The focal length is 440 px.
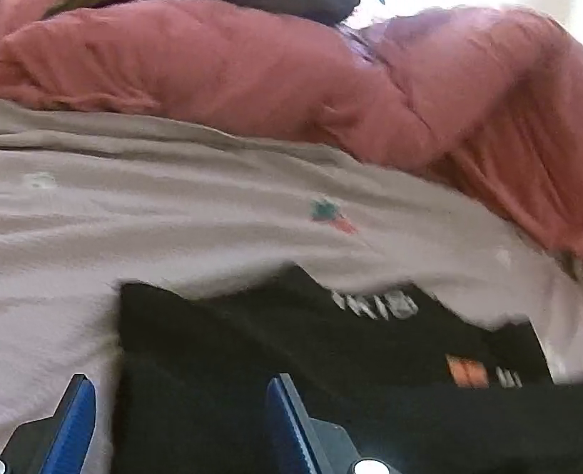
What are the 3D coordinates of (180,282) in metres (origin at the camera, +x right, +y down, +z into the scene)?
(-0.082, 0.033, 0.316)

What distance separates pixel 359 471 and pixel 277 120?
1.732 ft

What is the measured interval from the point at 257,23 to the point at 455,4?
0.34 m

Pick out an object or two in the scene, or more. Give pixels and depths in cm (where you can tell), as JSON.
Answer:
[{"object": "crumpled pink duvet", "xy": [287, 62], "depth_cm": 54.5}, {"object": "black garment", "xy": [323, 397]}]

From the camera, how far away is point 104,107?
0.47 metres

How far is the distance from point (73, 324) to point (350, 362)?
188 mm

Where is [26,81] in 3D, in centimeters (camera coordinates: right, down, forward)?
(-30.1, -19.6, 43.1)

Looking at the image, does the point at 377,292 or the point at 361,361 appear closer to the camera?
the point at 361,361

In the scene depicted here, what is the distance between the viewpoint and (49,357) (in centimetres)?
21.6

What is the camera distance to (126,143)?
47.5 cm

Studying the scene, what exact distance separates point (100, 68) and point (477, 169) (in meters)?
0.59

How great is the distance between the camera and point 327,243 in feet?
1.45

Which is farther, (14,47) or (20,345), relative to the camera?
(14,47)

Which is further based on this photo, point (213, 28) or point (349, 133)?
point (349, 133)

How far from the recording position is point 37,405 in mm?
187

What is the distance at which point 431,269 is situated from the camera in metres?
0.47

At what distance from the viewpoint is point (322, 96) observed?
0.58 m

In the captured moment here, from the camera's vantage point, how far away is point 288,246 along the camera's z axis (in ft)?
1.35
